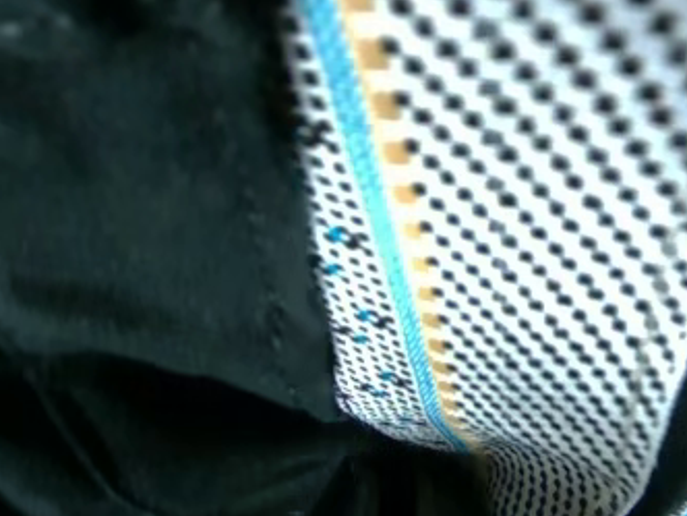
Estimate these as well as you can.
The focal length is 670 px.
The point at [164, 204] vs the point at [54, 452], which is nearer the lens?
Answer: Looks like the point at [164, 204].
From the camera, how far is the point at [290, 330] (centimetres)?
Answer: Depth: 9.6 cm.
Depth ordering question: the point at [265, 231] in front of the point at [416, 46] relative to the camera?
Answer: no
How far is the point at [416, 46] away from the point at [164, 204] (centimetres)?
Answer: About 4.2 cm apart.
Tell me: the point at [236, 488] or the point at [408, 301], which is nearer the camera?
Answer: Pretty sure it's the point at [408, 301].
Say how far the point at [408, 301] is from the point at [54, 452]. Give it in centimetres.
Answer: It comes to 7.9 cm.
